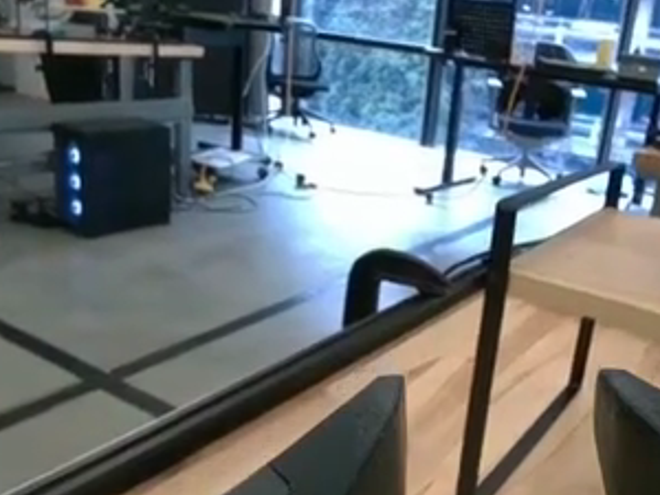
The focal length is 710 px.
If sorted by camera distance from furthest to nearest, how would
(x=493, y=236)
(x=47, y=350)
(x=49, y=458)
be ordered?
(x=47, y=350) > (x=49, y=458) > (x=493, y=236)

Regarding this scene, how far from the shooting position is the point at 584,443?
18.21 inches

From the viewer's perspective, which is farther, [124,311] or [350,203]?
[350,203]

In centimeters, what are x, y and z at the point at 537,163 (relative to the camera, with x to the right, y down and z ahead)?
(130.3, -52.4, 435.5)

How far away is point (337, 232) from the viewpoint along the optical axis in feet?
11.77

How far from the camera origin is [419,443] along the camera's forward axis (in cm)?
45.4

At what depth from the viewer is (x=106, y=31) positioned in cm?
338.5

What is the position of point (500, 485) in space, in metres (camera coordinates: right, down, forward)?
(0.102, 0.142, 0.411)

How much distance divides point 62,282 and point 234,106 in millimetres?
1728

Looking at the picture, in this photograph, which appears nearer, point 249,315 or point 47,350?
point 47,350

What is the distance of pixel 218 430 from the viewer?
44.8 centimetres

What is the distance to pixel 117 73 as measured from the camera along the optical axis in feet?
11.69

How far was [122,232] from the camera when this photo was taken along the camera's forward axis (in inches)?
132.83

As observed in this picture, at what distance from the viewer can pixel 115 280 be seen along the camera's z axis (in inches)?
111.07

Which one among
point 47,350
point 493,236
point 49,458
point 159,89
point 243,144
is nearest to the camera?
point 493,236

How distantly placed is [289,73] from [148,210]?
210.3 cm

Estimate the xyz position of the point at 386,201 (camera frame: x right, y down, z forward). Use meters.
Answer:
(0.336, -0.266, 4.156)

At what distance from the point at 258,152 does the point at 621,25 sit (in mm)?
2263

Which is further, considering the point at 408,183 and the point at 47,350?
the point at 408,183

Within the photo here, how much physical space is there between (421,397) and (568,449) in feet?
0.37

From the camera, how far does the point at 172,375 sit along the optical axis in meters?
2.15

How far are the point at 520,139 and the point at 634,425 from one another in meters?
4.49

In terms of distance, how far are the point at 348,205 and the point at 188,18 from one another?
1.25 metres
